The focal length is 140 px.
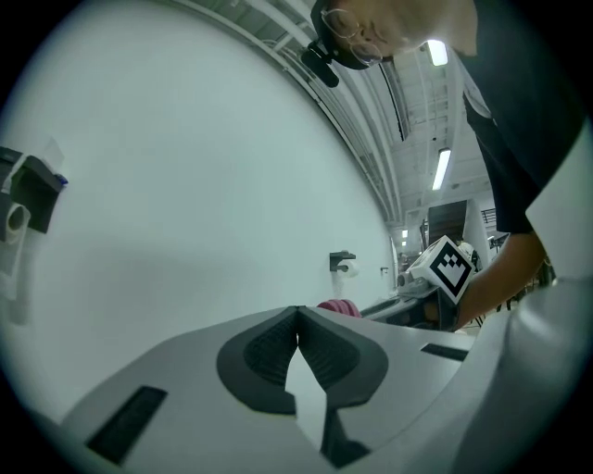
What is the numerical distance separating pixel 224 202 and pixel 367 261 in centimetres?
140.5

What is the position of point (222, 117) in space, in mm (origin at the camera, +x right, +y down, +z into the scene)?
(-249, -421, 367)

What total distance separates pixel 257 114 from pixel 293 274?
2.327 feet

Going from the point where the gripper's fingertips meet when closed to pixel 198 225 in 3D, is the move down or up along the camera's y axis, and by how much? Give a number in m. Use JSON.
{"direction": "up", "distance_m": 0.082}

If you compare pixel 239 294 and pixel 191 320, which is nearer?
pixel 191 320

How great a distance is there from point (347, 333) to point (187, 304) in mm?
328

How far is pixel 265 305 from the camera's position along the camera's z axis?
39.2 centimetres

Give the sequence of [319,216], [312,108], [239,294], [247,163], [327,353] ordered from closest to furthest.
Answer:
[327,353] → [239,294] → [247,163] → [319,216] → [312,108]

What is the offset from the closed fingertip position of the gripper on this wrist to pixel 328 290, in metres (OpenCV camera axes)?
(0.164, 0.213, 0.563)

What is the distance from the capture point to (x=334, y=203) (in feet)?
3.043

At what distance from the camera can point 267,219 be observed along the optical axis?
45.7 centimetres

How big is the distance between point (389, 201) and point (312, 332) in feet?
11.239

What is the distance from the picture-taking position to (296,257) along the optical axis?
1.743ft

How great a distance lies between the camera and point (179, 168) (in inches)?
10.43

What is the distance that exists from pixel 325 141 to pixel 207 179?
116.5cm

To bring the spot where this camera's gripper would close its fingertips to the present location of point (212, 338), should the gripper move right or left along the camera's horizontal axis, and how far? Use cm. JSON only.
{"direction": "left", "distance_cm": 4.9}

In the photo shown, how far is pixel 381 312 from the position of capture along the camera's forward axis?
15.0 cm

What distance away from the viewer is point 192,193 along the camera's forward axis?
28.8 centimetres

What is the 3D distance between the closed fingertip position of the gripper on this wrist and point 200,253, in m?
0.286

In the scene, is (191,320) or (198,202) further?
(198,202)

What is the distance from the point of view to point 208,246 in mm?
303

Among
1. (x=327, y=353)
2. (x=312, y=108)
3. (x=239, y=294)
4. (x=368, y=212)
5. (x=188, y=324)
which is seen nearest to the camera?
(x=327, y=353)

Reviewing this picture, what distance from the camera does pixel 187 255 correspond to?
264 mm

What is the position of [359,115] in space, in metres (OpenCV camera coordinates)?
(0.685, -1.282, 1.108)

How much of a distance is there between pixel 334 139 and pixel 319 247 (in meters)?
1.365

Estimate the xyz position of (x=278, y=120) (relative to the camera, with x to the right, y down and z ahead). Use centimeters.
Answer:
(-8.4, -61.6, 61.0)

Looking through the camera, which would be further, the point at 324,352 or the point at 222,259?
the point at 222,259
